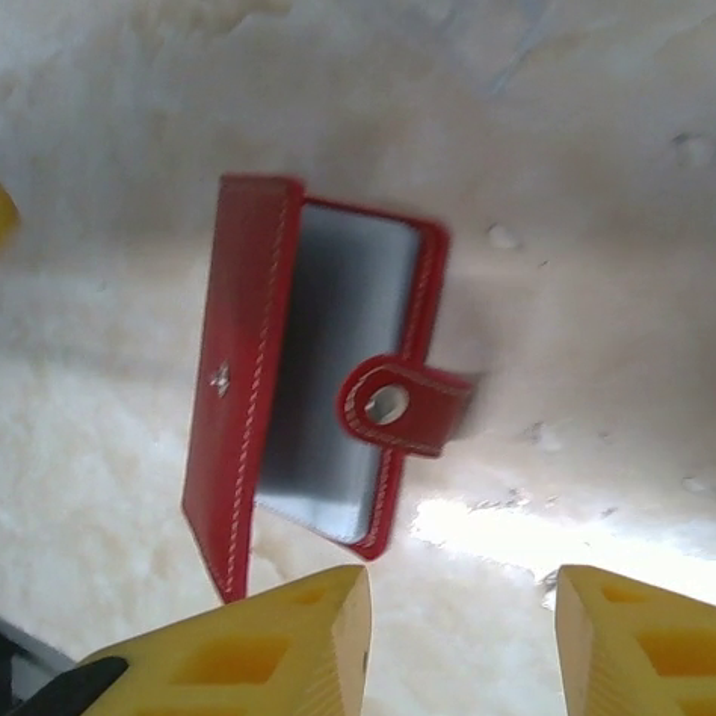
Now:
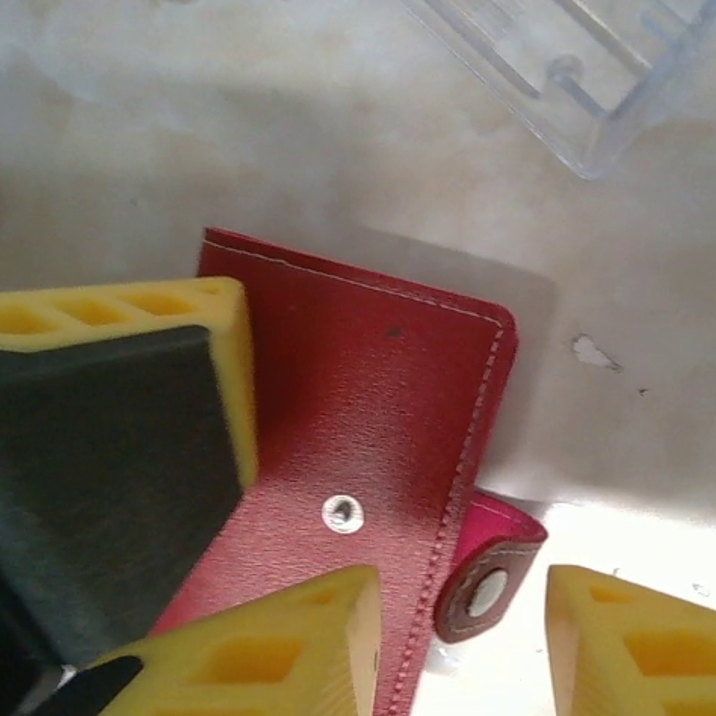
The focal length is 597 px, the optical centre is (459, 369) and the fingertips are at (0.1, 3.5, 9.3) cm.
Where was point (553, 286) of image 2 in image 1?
[470, 189]
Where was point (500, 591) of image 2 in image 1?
[405, 405]
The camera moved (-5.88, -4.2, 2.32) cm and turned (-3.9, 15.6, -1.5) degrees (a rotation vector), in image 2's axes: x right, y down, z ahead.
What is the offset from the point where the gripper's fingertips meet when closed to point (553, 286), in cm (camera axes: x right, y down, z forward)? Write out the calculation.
Same point in image 1: (470, 189)
Lens distortion: small
Without the rotation = (470, 189) rotated by (3.9, -15.6, 1.5) degrees = (308, 135)
Disparity in x = 308 - 553 = -245 px
Pixels from centre = 308 - 459 = -151 px
Depth = (focal length * move right - pixels from centre * move ahead) / disparity = (597 * (-5.88) - (-151) * 2.32) / (-245) = (-3510.36 - (-350.32)) / (-245) = -3160.04 / (-245) = 12.9 cm
Right of the camera = (x - centre x) * depth / focal length = (553 - 459) * 12.9 / 597 = 2.0 cm
Down from the camera = (y - centre y) * depth / focal length = (286 - 369) * 12.9 / 597 = -1.8 cm
Offset = (right, down, depth) - fingertips = (2.0, -1.8, 12.9) - (0.1, 3.5, 9.3) = (1.9, -5.3, 3.6) cm
Would the fingertips close on that exact spot? no
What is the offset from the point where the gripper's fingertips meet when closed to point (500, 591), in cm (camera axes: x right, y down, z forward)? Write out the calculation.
Same point in image 1: (405, 405)
Lens distortion: small
Without the rotation = (405, 405) rotated by (3.9, -15.6, 1.5) degrees = (232, 361)
Disparity in x = 232 - 500 = -268 px
Pixels from centre = 232 - 459 = -227 px
Depth = (focal length * move right - pixels from centre * move ahead) / disparity = (597 * (-5.88) - (-227) * 2.32) / (-268) = (-3510.36 - (-526.64)) / (-268) = -2983.72 / (-268) = 11.1 cm
Right of the camera = (x - centre x) * depth / focal length = (500 - 459) * 11.1 / 597 = 0.8 cm
Down from the camera = (y - centre y) * depth / focal length = (591 - 369) * 11.1 / 597 = 4.1 cm
Offset = (right, down, depth) - fingertips = (0.8, 4.1, 11.1) - (0.1, 3.5, 9.3) = (0.7, 0.6, 1.8) cm
Would the fingertips close on that exact spot? maybe
